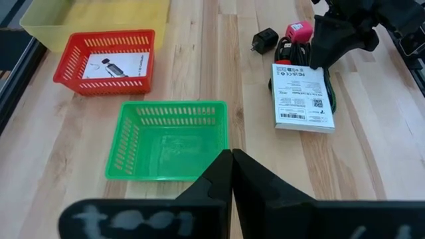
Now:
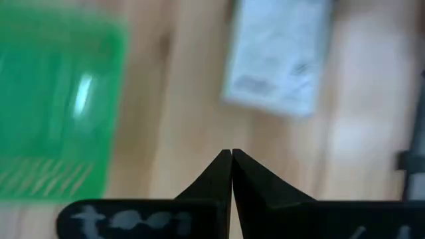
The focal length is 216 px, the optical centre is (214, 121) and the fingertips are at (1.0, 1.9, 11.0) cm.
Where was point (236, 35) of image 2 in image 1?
[273, 91]
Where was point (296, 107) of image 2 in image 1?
[324, 125]
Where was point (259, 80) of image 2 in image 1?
[295, 113]
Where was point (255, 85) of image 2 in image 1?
[293, 116]
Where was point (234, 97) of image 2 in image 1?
[282, 124]
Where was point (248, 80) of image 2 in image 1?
[287, 113]
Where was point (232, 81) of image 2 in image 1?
[278, 116]
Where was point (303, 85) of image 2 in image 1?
[322, 113]
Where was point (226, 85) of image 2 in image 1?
[275, 119]
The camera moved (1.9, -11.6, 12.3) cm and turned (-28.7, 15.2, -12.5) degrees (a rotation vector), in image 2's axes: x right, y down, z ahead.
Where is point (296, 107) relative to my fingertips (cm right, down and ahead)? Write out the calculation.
Match in image 1: (324, 125)
Lens distortion: small
With the camera's turn undone = (324, 125) rotated by (28.7, -15.2, 12.5) degrees = (274, 33)
Disparity in y = 33 - 107 = -74 px
Pixels from centre = 33 - 121 = -88 px
Depth = (focal length * move down - pixels from centre * move ahead) / disparity = (216 * (-11.6) - (-88) * 12.3) / (-74) = (-2505.6 - (-1082.4)) / (-74) = -1423.2 / (-74) = 19.2 cm
Right of the camera = (x - centre x) * depth / focal length = (296 - 214) * 19.2 / 216 = 7.3 cm
Down from the camera = (y - centre y) * depth / focal length = (107 - 121) * 19.2 / 216 = -1.2 cm
Offset = (right, down, depth) - fingertips = (7.3, -1.2, 19.2) - (1.0, 1.9, 11.0) = (6.3, -3.1, 8.2) cm
Between the fingers? no
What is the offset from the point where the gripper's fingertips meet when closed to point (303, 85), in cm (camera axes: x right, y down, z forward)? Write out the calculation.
Match in image 1: (322, 113)
Lens distortion: small
With the camera's turn undone = (322, 113) rotated by (28.7, -15.2, 12.5) degrees = (277, 19)
Disparity in y = 19 - 85 = -66 px
Pixels from centre = 19 - 121 = -102 px
Depth = (focal length * move down - pixels from centre * move ahead) / disparity = (216 * (-11.6) - (-102) * 12.3) / (-66) = (-2505.6 - (-1254.6)) / (-66) = -1251 / (-66) = 19.0 cm
Right of the camera = (x - centre x) * depth / focal length = (303 - 214) * 19.0 / 216 = 7.8 cm
Down from the camera = (y - centre y) * depth / focal length = (85 - 121) * 19.0 / 216 = -3.2 cm
Offset = (right, down, depth) - fingertips = (7.8, -3.2, 19.0) - (1.0, 1.9, 11.0) = (6.8, -5.1, 8.0) cm
Between the fingers? no
